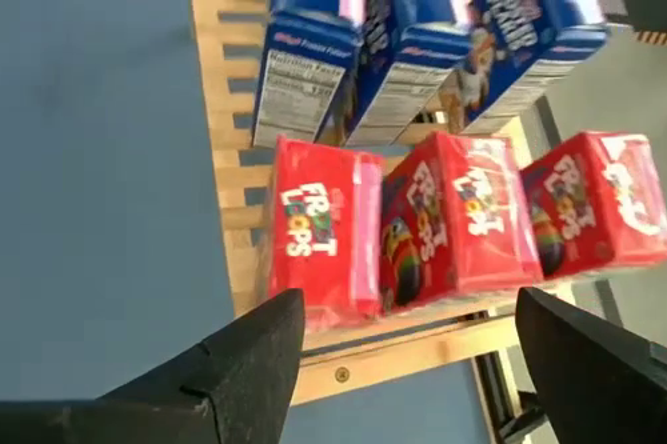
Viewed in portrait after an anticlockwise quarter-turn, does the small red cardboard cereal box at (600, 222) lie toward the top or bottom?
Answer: top
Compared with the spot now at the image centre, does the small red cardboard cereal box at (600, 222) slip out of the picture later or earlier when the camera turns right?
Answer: later
